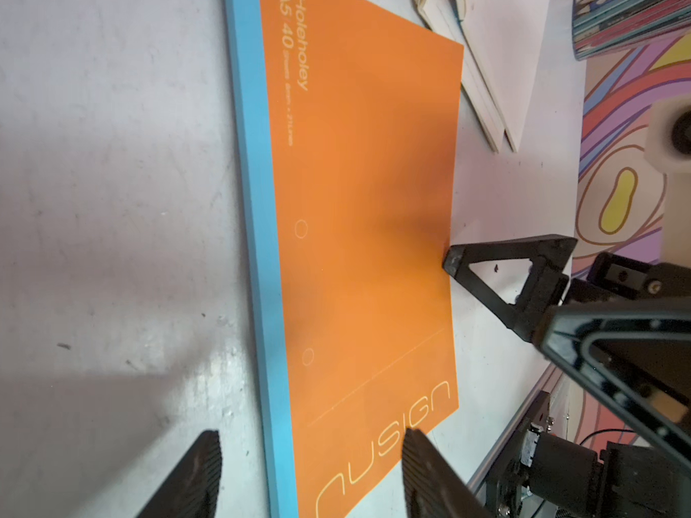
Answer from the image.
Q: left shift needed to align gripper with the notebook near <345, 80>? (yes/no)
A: No.
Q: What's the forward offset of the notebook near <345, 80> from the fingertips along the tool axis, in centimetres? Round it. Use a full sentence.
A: The fingertips would come level with the notebook near <345, 80> after a forward move of 10 cm.
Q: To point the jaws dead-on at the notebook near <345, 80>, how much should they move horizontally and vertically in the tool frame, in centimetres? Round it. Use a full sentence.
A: In the gripper frame, pointing the fingers straight at the notebook near <345, 80> calls for a shift of 2 cm to the right and 9 cm up.
